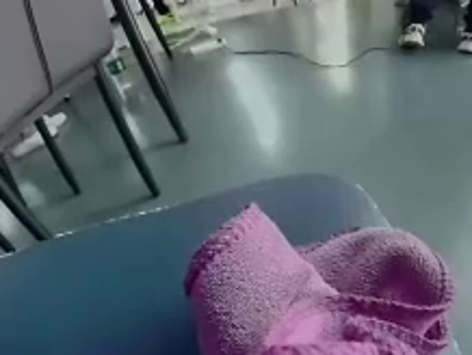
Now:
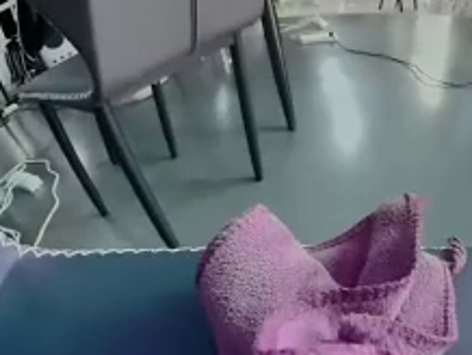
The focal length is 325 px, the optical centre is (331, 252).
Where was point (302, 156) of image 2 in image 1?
[201, 165]
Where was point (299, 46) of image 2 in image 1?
[191, 58]
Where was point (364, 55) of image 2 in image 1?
[259, 54]
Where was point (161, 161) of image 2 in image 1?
[66, 200]
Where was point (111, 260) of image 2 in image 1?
out of view
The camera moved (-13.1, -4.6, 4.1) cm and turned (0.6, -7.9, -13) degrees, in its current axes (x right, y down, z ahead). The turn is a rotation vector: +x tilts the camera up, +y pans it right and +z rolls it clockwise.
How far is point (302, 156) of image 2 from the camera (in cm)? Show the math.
Same point in image 1: (201, 165)
Lens distortion: too large to triangulate
Estimated depth ≈ 98.0 cm
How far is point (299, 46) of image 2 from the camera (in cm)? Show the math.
Same point in image 1: (191, 58)
Lens distortion: too large to triangulate
Estimated depth ≈ 170.0 cm
